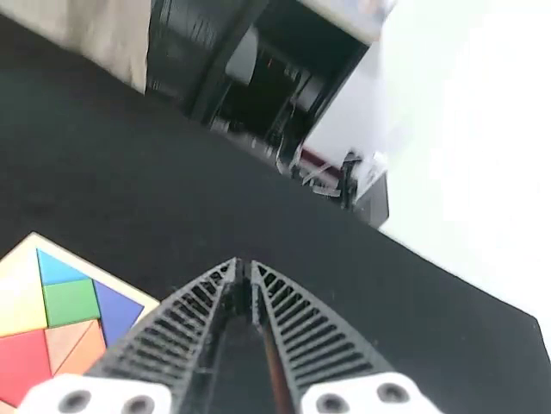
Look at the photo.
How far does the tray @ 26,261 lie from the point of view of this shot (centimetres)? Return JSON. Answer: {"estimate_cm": 31.1}
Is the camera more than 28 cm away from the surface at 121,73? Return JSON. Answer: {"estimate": true}
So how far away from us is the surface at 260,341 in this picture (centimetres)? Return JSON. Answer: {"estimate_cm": 35.4}
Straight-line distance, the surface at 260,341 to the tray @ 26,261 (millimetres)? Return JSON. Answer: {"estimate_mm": 205}
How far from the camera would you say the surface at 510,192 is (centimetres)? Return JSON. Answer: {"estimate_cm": 118.5}
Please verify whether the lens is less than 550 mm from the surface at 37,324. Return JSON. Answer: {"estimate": true}
